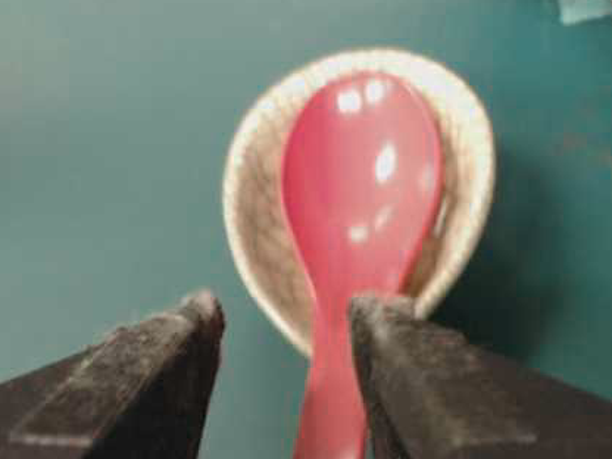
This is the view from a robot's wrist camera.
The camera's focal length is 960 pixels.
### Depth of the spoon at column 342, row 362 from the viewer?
7.3 inches

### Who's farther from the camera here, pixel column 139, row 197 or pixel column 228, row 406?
pixel column 139, row 197

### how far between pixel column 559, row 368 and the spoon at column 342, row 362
2.4 inches

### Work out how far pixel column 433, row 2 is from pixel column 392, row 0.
0.5 inches

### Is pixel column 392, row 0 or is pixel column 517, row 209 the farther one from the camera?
pixel column 392, row 0

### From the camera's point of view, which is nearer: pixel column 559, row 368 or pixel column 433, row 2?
pixel column 559, row 368

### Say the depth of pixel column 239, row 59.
12.1 inches

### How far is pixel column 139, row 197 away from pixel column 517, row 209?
4.2 inches

